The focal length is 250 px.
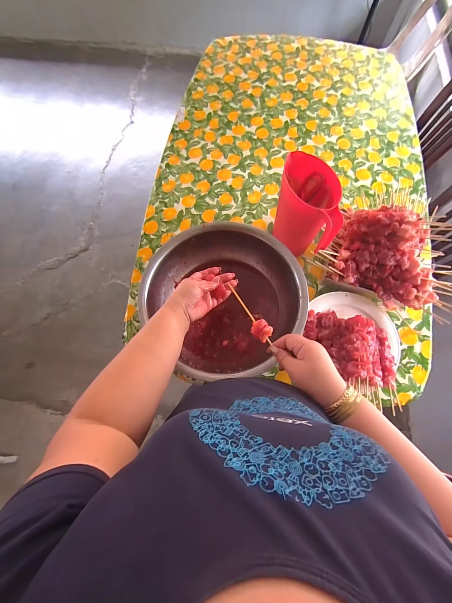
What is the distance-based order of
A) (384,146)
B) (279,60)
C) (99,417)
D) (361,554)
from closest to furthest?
(361,554) < (99,417) < (384,146) < (279,60)

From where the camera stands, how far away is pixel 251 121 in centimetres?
89.5

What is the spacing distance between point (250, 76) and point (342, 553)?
1.31m

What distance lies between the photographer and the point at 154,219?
77.3 cm

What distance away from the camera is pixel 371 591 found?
136mm

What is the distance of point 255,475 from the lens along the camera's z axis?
0.613 feet

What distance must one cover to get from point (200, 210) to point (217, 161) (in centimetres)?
20.1

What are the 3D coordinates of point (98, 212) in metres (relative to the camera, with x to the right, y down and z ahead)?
(-0.812, -0.569, 1.597)

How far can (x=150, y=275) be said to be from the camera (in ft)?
1.93

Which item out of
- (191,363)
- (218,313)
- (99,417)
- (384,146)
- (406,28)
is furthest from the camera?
(406,28)

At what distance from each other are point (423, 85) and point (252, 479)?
205.8 cm

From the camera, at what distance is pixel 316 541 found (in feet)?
0.50

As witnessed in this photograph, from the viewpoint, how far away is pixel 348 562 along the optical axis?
146 millimetres

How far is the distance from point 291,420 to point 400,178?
90.2cm

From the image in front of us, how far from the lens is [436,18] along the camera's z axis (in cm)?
134.6

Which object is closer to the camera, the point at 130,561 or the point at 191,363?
the point at 130,561

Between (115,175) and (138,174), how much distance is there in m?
0.16

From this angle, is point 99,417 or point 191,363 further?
point 191,363

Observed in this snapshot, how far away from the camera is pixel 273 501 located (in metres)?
0.17

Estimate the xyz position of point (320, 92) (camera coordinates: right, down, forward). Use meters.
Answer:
(0.353, -0.777, 0.933)

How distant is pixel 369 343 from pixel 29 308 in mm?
1686

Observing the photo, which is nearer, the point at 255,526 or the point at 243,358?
the point at 255,526

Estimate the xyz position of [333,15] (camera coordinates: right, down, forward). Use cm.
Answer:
(75.6, -200.8, 175.7)
